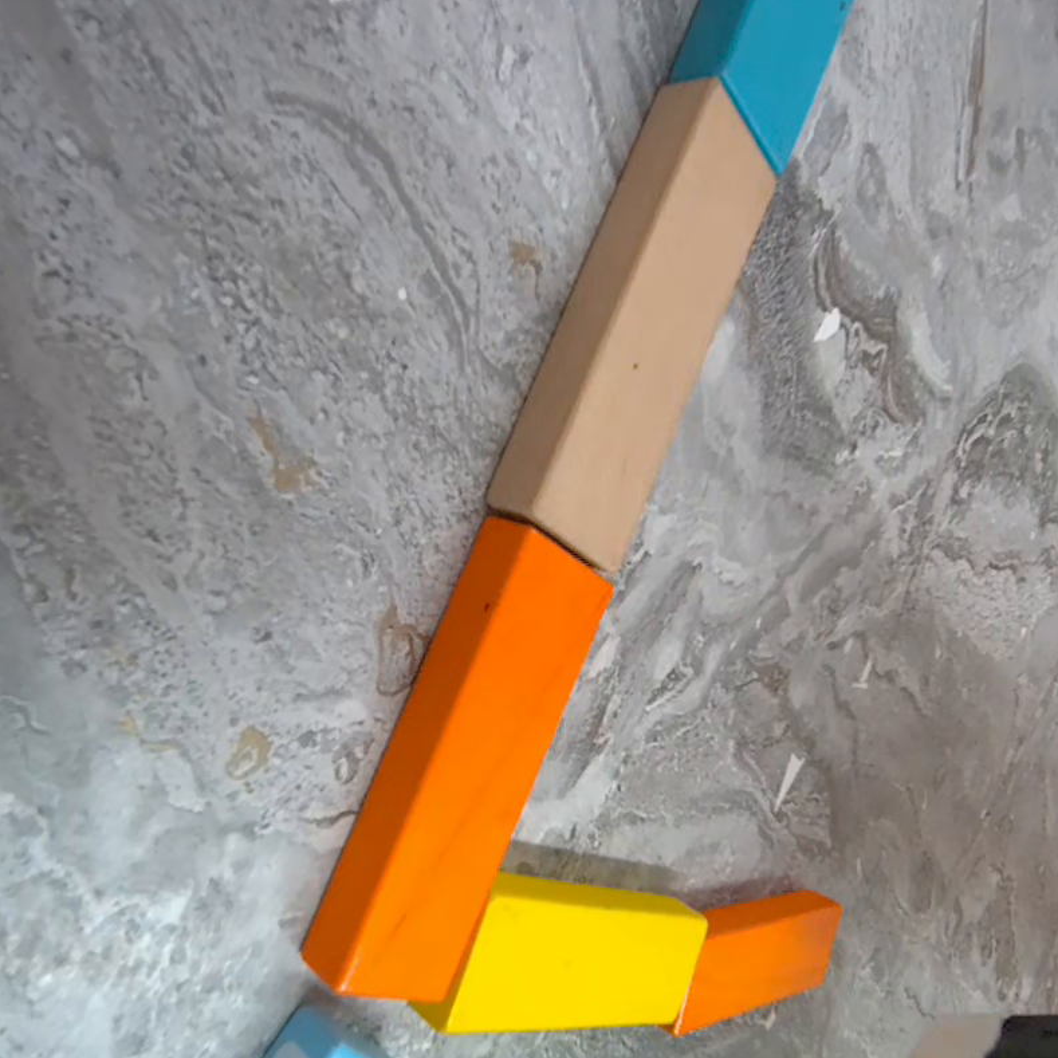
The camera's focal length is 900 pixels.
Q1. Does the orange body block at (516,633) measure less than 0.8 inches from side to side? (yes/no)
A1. no

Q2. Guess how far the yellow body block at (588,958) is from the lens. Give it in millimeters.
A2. 213 millimeters

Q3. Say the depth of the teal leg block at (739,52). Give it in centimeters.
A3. 17.9 centimeters

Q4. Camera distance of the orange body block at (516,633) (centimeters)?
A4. 17.5 centimeters

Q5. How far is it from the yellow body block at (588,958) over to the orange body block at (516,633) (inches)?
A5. 3.3 inches

